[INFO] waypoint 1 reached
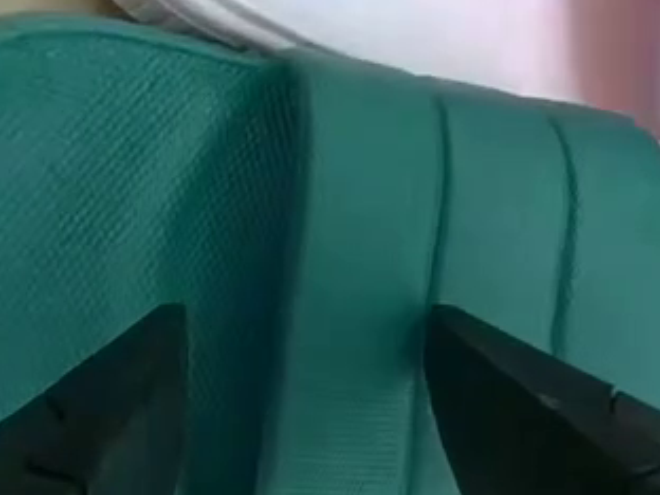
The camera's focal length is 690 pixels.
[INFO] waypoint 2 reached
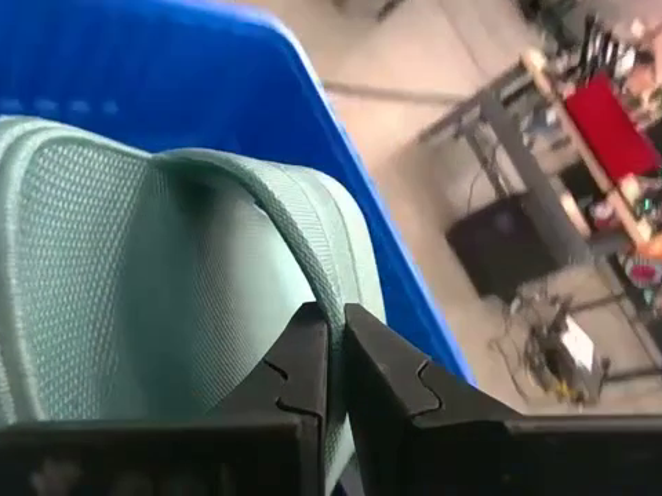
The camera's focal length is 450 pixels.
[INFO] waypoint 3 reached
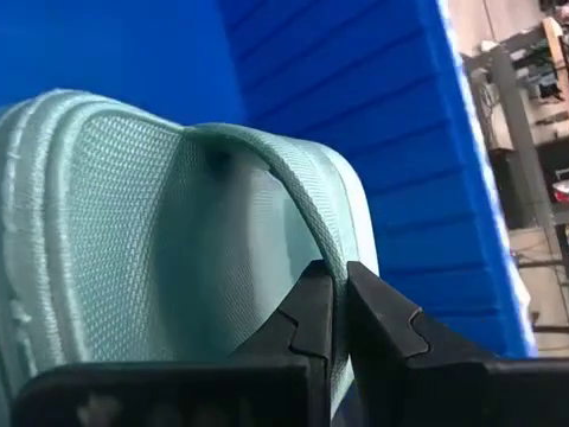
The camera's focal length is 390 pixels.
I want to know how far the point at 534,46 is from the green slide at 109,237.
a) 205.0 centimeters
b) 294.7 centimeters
b) 294.7 centimeters
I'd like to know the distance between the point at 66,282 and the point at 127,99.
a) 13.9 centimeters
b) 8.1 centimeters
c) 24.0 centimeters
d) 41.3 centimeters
c) 24.0 centimeters
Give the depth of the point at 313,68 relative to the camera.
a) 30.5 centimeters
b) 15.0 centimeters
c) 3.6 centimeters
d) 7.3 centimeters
a) 30.5 centimeters
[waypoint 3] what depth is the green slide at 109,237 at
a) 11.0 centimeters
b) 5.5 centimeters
a) 11.0 centimeters
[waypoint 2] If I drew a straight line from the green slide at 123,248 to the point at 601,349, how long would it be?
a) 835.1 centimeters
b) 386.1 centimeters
b) 386.1 centimeters
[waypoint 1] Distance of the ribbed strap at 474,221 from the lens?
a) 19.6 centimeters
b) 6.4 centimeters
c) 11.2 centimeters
c) 11.2 centimeters
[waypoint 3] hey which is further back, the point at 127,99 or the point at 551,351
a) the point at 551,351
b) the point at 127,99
a) the point at 551,351
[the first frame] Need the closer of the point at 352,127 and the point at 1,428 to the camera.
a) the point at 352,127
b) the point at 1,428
b) the point at 1,428
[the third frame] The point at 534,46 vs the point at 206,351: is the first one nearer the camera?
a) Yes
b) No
b) No
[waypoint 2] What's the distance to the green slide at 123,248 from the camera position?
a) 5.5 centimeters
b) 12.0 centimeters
b) 12.0 centimeters
